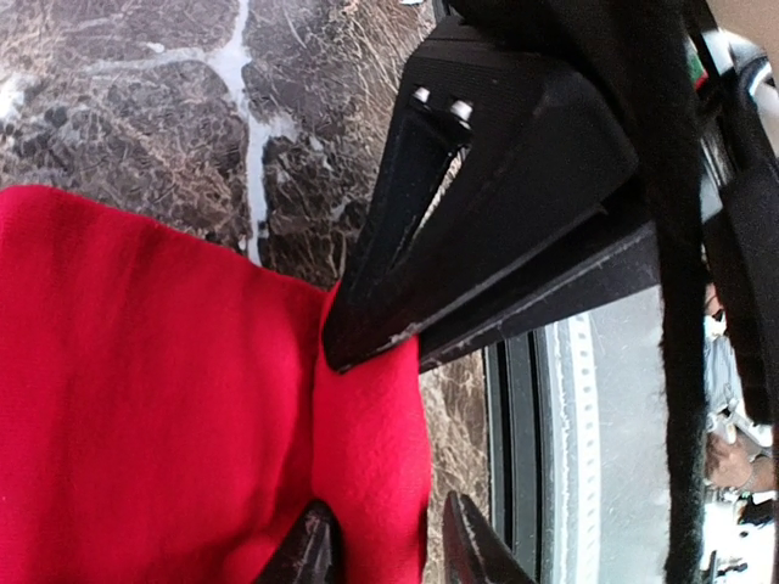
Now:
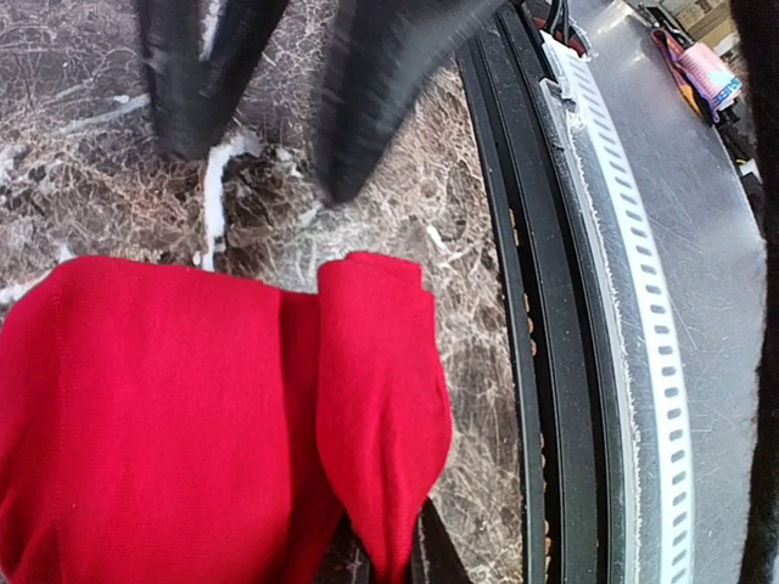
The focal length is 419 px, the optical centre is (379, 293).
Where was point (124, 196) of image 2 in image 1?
[163, 162]
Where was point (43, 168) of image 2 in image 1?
[63, 111]
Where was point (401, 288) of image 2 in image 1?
moved
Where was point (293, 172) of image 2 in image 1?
[325, 164]
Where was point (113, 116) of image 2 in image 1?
[148, 65]
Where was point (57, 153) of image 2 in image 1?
[82, 96]
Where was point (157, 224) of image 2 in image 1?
[201, 200]
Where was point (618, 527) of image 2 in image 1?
[550, 500]
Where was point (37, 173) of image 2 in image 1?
[55, 116]
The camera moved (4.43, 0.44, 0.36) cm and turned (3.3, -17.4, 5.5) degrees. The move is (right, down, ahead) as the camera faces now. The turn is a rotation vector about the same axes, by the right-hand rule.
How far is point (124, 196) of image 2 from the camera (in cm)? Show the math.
Match in image 1: (163, 162)
Lens distortion: too large to triangulate
Estimated depth ≈ 9.8 cm
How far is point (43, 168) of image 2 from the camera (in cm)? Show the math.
Match in image 1: (63, 111)
Lens distortion: too large to triangulate
Estimated depth ≈ 8.8 cm
